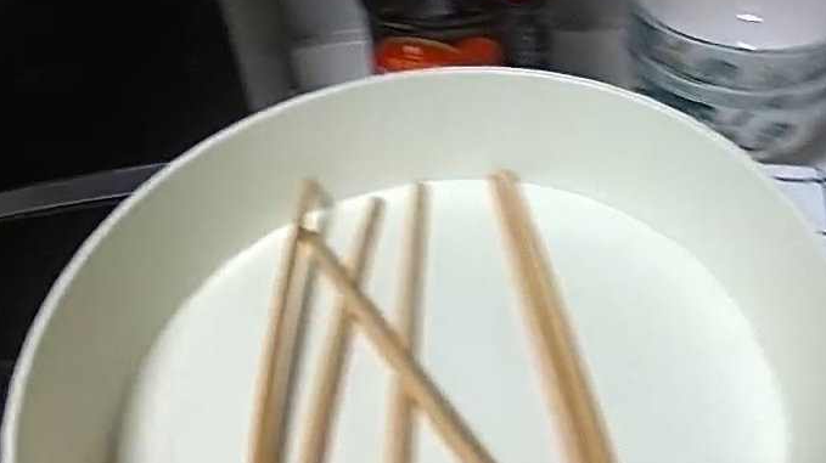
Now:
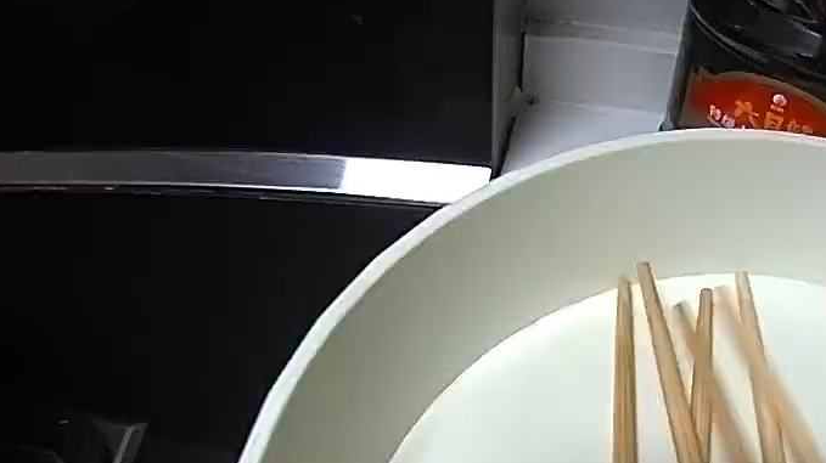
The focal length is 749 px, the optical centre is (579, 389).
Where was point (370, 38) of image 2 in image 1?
[164, 75]
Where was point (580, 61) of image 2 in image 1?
[339, 59]
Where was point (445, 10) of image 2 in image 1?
[204, 46]
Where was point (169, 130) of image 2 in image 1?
[54, 166]
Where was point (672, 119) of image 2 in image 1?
hidden
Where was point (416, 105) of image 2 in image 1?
[205, 116]
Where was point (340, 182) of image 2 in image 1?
hidden
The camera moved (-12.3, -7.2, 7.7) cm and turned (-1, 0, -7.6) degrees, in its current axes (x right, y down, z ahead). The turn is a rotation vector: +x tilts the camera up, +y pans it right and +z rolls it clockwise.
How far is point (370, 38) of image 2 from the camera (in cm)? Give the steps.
In image 1: (164, 75)
Lens distortion: too large to triangulate
Depth ≈ 26.0 cm
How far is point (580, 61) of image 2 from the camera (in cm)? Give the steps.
In image 1: (339, 59)
Lens distortion: too large to triangulate
Depth ≈ 33.9 cm
